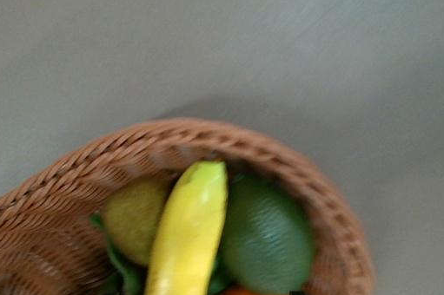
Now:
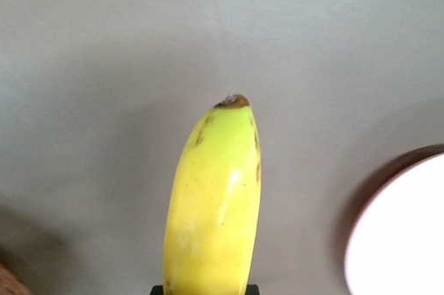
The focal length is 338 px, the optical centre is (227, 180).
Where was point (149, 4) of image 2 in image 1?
out of view
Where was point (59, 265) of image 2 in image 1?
[327, 159]
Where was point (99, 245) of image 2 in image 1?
[371, 117]
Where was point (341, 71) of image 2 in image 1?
out of view
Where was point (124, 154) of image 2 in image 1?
out of view
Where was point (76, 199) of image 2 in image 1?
[340, 61]
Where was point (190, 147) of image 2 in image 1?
moved
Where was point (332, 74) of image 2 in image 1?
out of view
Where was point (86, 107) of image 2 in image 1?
out of view
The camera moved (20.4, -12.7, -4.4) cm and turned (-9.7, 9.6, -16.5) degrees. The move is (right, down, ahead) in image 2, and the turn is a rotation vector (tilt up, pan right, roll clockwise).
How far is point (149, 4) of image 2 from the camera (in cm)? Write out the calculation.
In image 1: out of view, so can't triangulate
Estimated depth ~ 23.8 cm
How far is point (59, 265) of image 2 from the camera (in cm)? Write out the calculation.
In image 1: (327, 159)
Lens distortion: small
Corrected for the turn = (327, 159) rotated by (9.7, -9.6, 16.5) degrees = (280, 124)
Disparity in x = 280 - 59 = 221 px
Pixels from centre = 280 - 227 = 53 px
Depth = (focal length * move right - pixels from centre * move ahead) / disparity = (338 * 20.4 - 53 * (-4.4)) / 221 = (6895.2 - (-233.2)) / 221 = 7128.4 / 221 = 32.3 cm
